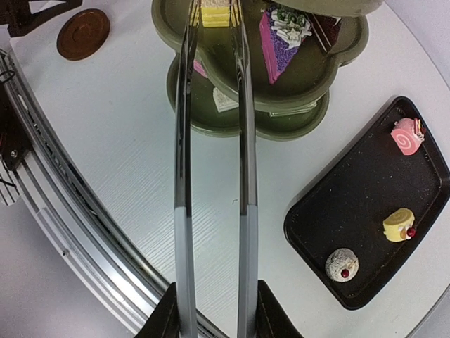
To sit in the horizontal centre of the image, should the yellow pastry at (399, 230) move right or left?
A. right B. left
B. left
Is the gripper horizontally offset to the right of the black tray at (375, 181)?
A. No B. Yes
A. No
